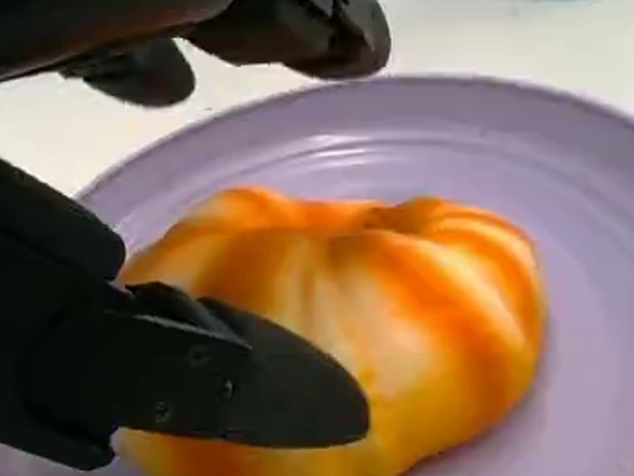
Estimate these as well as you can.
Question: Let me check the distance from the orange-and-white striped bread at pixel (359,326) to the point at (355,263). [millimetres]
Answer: Looks like 14mm.

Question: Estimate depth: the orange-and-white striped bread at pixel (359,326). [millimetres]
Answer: Depth: 145mm.

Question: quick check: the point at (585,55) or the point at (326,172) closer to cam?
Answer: I'd say the point at (326,172).

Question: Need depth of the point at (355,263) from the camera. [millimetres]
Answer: Around 152mm.

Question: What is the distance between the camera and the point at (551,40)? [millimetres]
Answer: It's about 301mm away.

